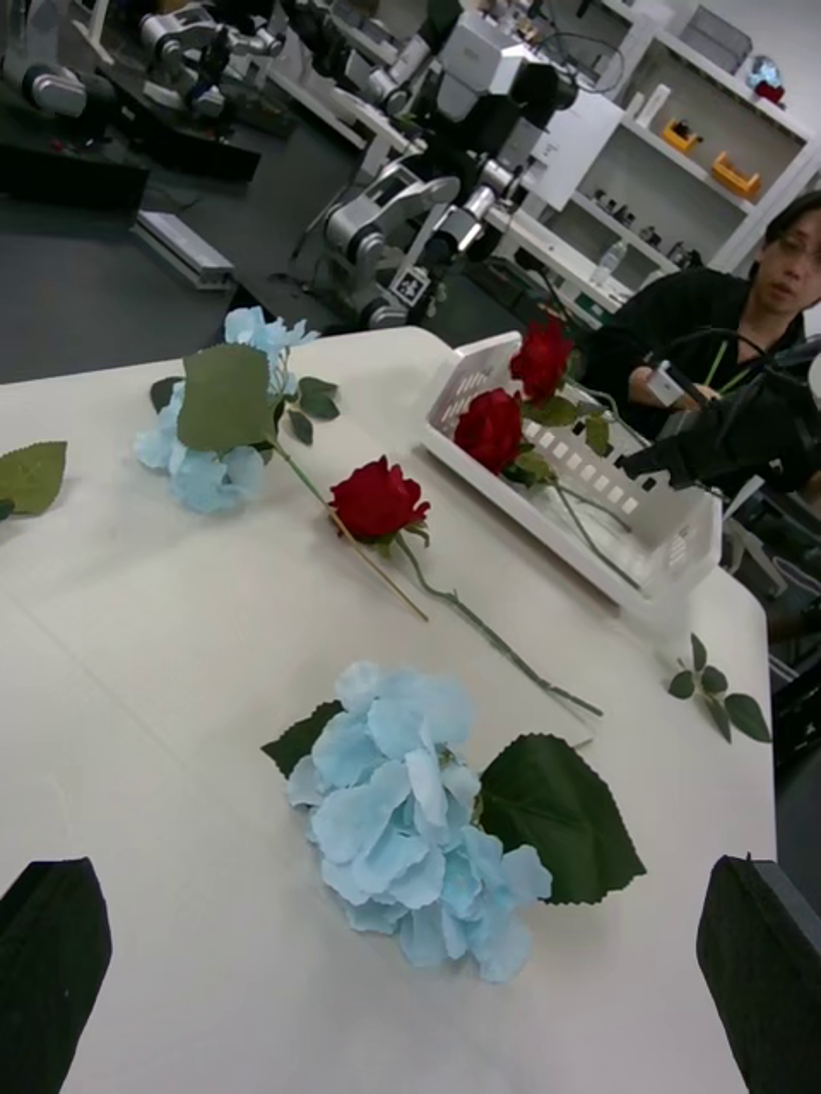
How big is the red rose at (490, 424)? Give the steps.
Real size ≈ 7.7 cm
Edges: (467, 407), (518, 444)
Apparent size = √((518 - 467)² + (444 - 407)²) = 63 px
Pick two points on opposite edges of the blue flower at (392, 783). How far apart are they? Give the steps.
Real size ≈ 17.9 cm
Edges: (342, 676), (483, 976)
Apparent size = √((483 - 342)² + (976 - 676)²) = 331 px
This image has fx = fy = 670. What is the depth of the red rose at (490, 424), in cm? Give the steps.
Depth = focal length · real size / apparent size = 670 · 7.7 / 63 = 81.9 cm
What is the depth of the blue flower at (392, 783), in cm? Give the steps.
Depth = focal length · real size / apparent size = 670 · 17.9 / 331 = 36.2 cm
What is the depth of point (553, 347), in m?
0.82
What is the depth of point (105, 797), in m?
0.33
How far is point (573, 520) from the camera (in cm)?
85.7
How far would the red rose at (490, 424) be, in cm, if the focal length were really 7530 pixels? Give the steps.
Depth = focal length · real size / apparent size = 7530 · 7.7 / 63 = 920.3 cm
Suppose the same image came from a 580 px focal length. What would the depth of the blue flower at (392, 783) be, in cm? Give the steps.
Depth = focal length · real size / apparent size = 580 · 17.9 / 331 = 31.4 cm
